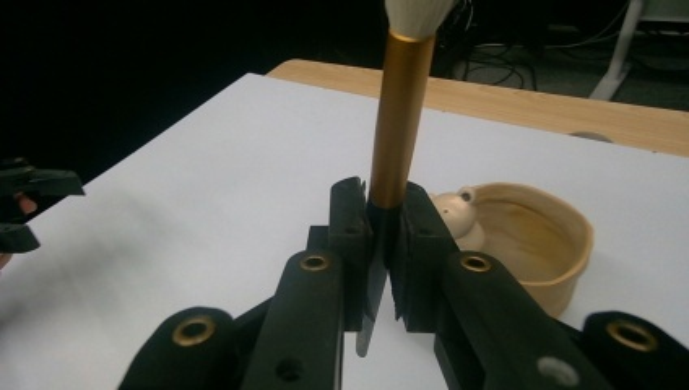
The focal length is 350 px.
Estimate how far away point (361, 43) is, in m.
1.462
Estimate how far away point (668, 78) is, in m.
1.370
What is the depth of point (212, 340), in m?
0.057
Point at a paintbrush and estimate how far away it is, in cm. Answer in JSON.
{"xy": [415, 15], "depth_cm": 6.1}
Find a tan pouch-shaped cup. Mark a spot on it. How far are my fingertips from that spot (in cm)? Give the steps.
Where the fingertips would meet: at (371, 222), depth ~ 11.2 cm
Tan pouch-shaped cup: at (538, 233), depth ~ 22.8 cm
Forward = object depth - fingertip depth = 22.8 - 11.2 = 11.6 cm
Right of the fingertips ~ 11.8 cm
Down from the fingertips ~ 1.6 cm
Straight-line distance = sqrt(forward**2 + right**2 + down**2) = sqrt(11.6**2 + 11.8**2 + 1.6**2) = 16.6 cm
